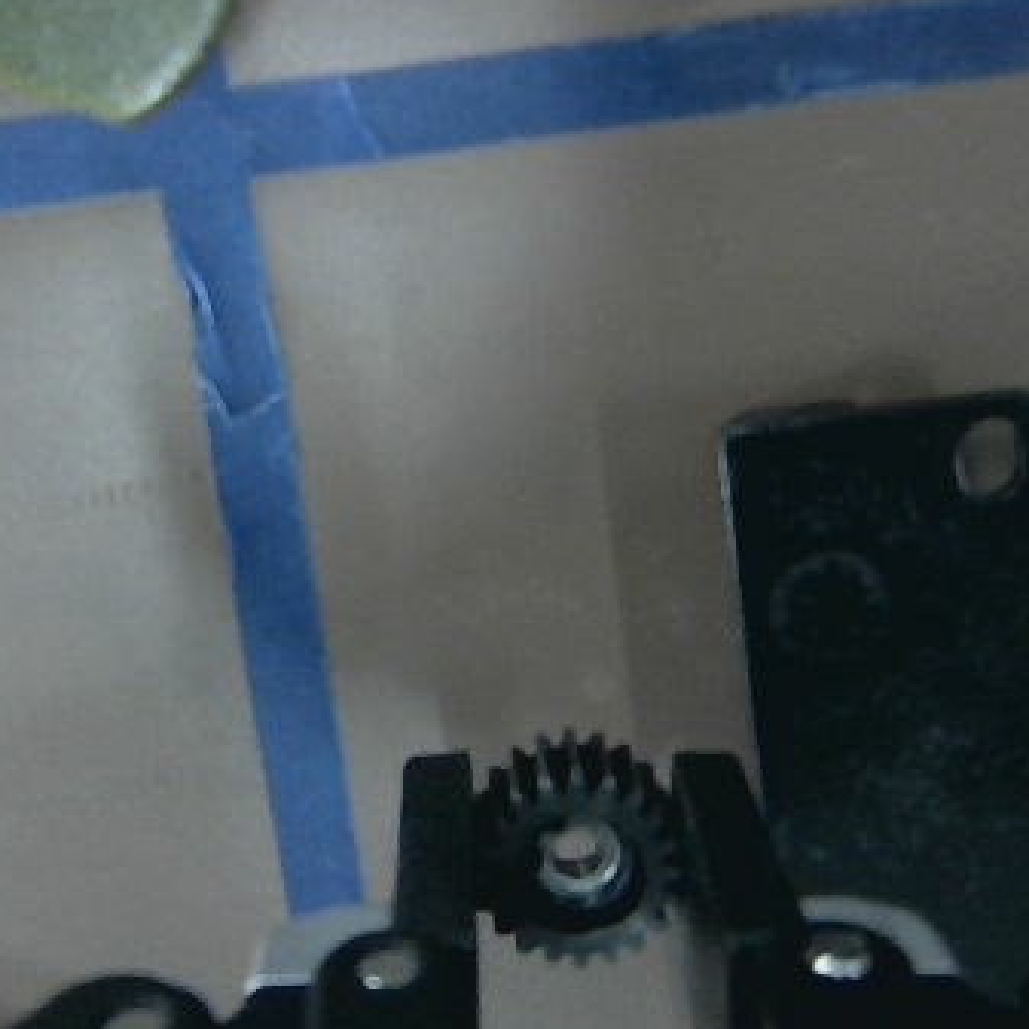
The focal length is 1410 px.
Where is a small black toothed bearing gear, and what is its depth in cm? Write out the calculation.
Location: (578, 819)
Edges: (570, 734), (587, 956)
Apparent size = √((587 − 570)² + (956 − 734)²) = 223 px
True size ≈ 2.2 cm
Distance = focal length × true size / apparent size = 1410 × 2.2 / 223 = 13.9 cm
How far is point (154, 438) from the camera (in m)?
0.17
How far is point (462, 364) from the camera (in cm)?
16.8
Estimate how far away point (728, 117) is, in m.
0.16
